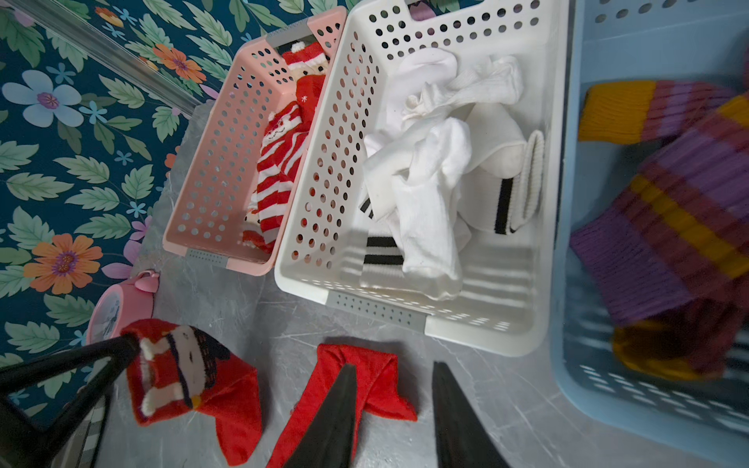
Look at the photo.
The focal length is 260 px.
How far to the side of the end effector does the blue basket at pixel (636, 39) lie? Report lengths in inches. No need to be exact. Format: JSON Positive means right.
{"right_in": 9}
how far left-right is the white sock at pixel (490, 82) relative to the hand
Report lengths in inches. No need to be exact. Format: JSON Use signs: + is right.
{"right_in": 4}
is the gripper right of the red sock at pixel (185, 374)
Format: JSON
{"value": true}
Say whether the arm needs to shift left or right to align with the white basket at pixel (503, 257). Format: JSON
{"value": "right"}
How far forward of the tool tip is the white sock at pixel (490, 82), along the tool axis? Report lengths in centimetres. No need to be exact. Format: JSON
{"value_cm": 21}
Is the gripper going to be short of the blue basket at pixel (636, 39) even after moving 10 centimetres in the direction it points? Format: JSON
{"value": true}
